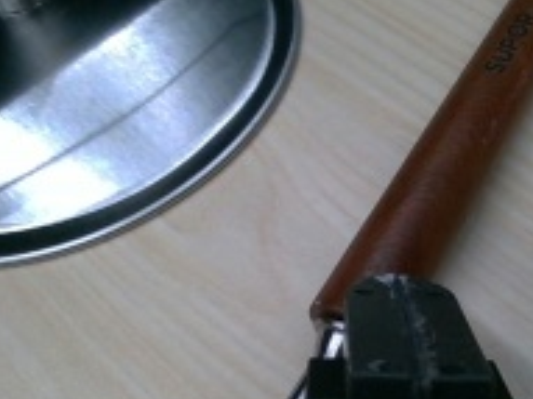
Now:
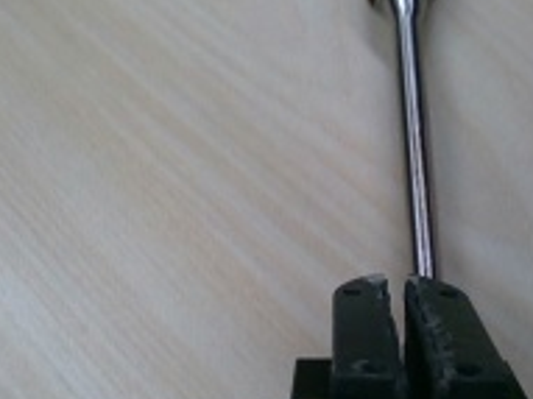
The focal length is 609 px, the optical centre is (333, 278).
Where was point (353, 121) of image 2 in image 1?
out of view
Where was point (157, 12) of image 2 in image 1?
[188, 333]
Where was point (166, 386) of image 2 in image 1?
out of view
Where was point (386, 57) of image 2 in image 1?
hidden
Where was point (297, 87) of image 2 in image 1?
out of view
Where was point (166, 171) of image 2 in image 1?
out of view
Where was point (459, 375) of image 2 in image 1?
on the gripper
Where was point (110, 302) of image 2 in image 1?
out of view
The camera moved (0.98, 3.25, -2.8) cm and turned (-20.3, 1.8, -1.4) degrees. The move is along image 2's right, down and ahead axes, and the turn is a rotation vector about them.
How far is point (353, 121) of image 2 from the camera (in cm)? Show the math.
In image 1: out of view, so can't triangulate
Estimated depth ≈ 14.4 cm
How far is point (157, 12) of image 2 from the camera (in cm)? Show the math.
In image 1: (188, 333)
Lens distortion: small
Corrected for the turn = (188, 333) rotated by (20.3, -1.8, 1.4) degrees = (164, 109)
Disparity in y = 109 - 12 = 97 px
Pixels from centre = 109 - 278 = -169 px
Depth = (focal length × move down - pixels from centre × move ahead) / disparity = (609 × 3.25 - (-169) × (-2.8)) / 97 = (1979.25 - 473.2) / 97 = 1506.05 / 97 = 15.5 cm
